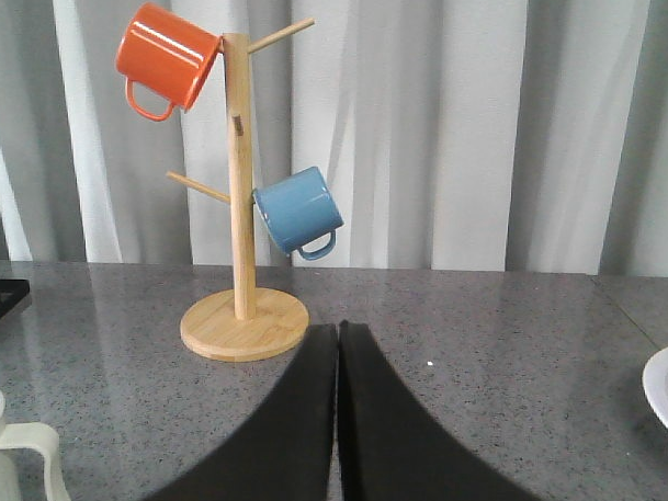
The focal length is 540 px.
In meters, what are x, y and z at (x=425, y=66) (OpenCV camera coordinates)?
(0.106, -0.215, 0.626)

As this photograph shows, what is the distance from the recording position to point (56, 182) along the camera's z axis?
70.2 cm

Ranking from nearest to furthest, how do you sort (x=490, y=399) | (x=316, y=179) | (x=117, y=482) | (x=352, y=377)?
(x=352, y=377)
(x=117, y=482)
(x=490, y=399)
(x=316, y=179)

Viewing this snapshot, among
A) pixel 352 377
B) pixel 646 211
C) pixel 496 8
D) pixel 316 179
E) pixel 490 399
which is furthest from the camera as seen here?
pixel 646 211

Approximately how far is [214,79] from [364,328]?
0.553 m

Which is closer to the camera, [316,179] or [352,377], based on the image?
[352,377]

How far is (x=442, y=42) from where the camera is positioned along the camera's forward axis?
60.5 cm

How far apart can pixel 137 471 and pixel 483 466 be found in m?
0.382

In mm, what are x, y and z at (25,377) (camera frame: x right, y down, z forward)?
(-271, 111, 484)

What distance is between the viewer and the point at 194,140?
65.0 cm

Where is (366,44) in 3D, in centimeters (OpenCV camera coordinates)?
(3.6, -22.8, 59.2)

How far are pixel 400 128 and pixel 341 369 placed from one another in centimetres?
58.3

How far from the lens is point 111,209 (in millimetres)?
678

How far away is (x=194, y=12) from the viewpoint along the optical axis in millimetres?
585

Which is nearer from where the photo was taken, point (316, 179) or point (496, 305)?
point (316, 179)

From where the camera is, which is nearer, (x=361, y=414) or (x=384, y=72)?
(x=361, y=414)

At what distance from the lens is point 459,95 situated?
619 millimetres

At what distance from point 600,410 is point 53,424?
446mm

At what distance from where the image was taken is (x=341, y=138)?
0.634m

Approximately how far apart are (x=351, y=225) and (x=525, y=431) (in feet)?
1.082

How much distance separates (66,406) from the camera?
451mm

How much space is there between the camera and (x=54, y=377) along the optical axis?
485 mm

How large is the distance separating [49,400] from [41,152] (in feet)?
1.176
